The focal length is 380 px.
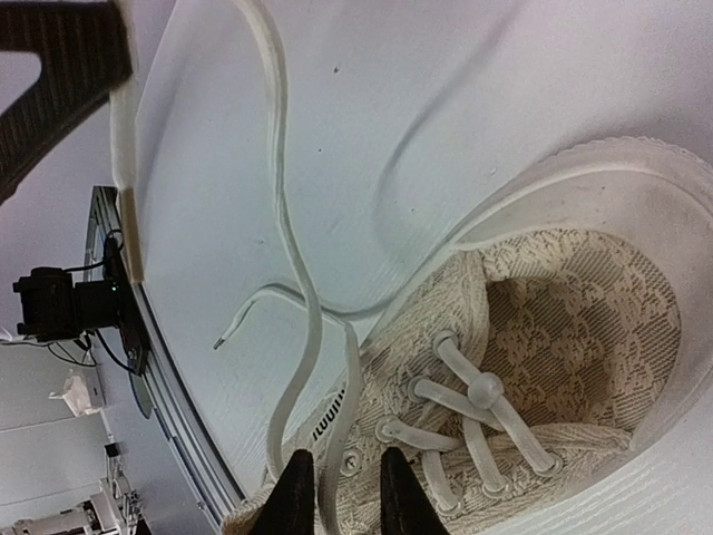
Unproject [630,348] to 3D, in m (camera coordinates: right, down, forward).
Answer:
(0.071, 0.020, 0.078)

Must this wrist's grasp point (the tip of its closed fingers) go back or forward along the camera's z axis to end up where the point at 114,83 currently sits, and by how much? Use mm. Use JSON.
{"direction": "back", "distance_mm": 40}

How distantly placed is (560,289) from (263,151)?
206mm

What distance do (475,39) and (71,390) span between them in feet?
2.902

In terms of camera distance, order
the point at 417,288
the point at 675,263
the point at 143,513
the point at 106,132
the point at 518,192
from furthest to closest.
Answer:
the point at 143,513 > the point at 106,132 > the point at 417,288 > the point at 518,192 > the point at 675,263

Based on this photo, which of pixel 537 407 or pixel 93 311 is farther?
pixel 93 311

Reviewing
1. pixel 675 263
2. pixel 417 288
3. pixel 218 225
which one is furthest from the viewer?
pixel 218 225

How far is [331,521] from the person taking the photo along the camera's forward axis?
0.065 meters

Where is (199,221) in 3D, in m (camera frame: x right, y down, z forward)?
(-0.126, -0.040, 0.309)

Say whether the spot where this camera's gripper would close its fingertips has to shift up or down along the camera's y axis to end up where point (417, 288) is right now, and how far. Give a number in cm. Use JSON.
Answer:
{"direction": "up", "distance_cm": 4.5}

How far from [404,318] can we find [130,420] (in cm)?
60.2

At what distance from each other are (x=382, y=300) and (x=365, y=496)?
0.318ft

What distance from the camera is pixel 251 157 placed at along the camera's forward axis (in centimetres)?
25.3

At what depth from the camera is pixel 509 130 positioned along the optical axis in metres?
0.136

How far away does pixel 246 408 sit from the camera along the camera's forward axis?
28.0cm

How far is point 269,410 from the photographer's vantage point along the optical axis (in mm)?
259

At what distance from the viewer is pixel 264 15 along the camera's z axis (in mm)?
239

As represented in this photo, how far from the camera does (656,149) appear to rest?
6.8 cm

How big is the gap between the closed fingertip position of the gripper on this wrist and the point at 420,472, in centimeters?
2.1

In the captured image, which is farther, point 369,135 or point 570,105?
point 369,135

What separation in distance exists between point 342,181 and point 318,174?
19 mm

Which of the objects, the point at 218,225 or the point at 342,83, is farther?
the point at 218,225

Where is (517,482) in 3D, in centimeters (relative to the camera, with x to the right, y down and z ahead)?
(4.7, 5.9, 8.8)

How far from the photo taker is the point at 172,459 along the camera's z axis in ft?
1.314

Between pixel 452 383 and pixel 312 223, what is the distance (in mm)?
137

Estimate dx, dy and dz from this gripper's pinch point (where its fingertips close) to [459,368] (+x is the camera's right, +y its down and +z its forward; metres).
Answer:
(0.027, -0.025, 0.003)

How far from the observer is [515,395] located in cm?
10.7
